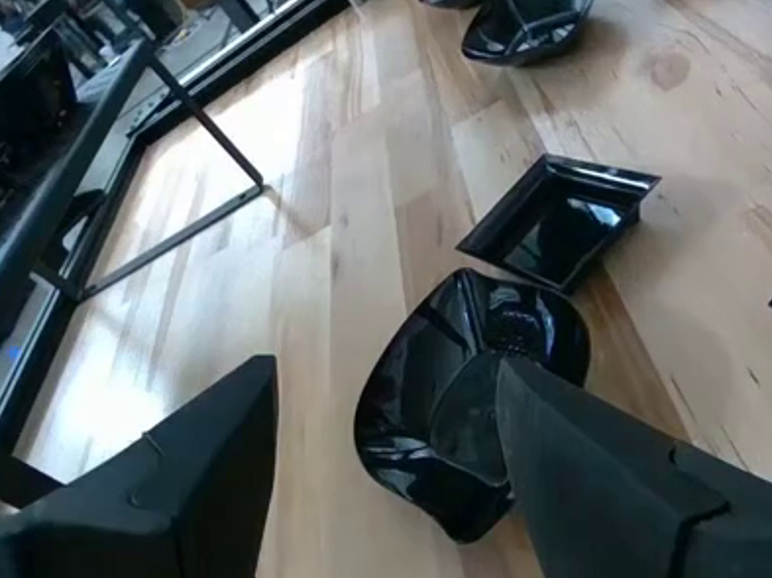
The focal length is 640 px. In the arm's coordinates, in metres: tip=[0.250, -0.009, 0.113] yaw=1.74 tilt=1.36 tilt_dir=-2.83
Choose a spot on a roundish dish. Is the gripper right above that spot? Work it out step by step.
Roundish dish: pixel (480, 390)
Going straight down, the gripper lands: below the picture
Error right in the picture ≈ -0.014 m
Error up in the picture ≈ 0.091 m
Picture right, in the arm's axes = (cos(yaw), sin(yaw)) = (cos(1.74), sin(1.74)) = (-0.168, 0.986)
Picture up, in the arm's axes = (-sin(yaw), cos(yaw)) = (-0.986, -0.168)
Move = error right * picture right + error up * picture up = -0.014 * (-0.168, 0.986) + 0.091 * (-0.986, -0.168) = (-0.087, -0.029) m
New position = tip + move = (0.250, -0.009) + (-0.087, -0.029) = (0.163, -0.038) m
Length of the move = sqrt((-0.087)^2 + (-0.029)^2) = 0.092 m
Lined up (within 0.02 m)? 0.092 >= 0.02, so no
